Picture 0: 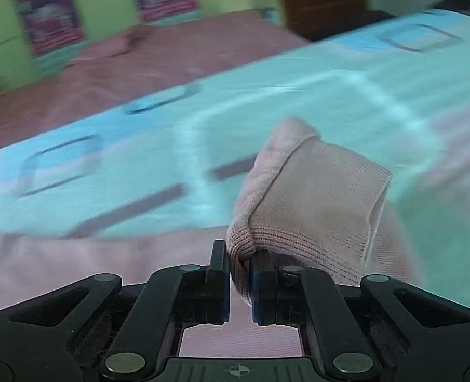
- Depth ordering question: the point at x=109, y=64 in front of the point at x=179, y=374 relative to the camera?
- no
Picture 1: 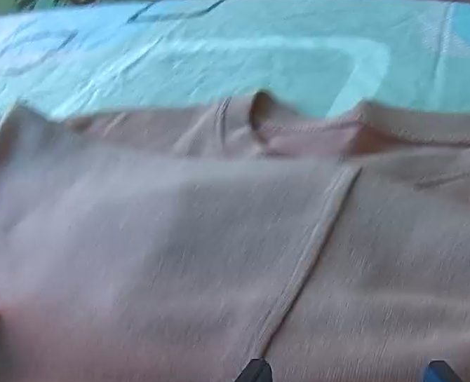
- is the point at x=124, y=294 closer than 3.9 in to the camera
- no
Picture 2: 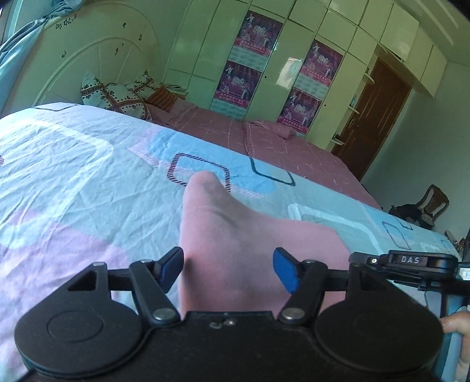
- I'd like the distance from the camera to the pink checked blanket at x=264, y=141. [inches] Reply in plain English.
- I'd estimate 55.8 in.
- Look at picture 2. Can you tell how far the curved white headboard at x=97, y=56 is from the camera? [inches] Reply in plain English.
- Roughly 29.0 in.
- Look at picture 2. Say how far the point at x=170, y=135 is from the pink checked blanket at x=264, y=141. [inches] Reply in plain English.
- About 42.0 in, straight-line.
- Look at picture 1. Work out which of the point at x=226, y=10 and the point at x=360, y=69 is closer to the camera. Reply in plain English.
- That's the point at x=360, y=69.
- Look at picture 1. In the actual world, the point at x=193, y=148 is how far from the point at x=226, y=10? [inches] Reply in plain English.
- Estimated: 10.7 in.
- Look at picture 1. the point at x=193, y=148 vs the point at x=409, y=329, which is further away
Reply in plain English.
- My answer is the point at x=193, y=148.
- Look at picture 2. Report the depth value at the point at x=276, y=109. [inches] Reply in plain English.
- 87.4 in, roughly.
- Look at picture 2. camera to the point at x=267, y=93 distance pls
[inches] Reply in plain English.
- Maybe 83.6 in.
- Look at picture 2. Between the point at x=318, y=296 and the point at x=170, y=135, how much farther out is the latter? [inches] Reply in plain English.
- About 14.9 in further away.
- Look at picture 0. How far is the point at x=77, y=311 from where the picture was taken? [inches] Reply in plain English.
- I'd estimate 2.9 in.
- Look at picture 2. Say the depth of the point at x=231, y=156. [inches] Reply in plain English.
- Maybe 18.7 in.
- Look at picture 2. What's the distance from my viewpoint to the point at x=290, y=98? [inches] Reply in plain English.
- I'd say 84.2 in.
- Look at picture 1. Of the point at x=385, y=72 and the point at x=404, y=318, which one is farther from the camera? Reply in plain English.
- The more distant is the point at x=385, y=72.
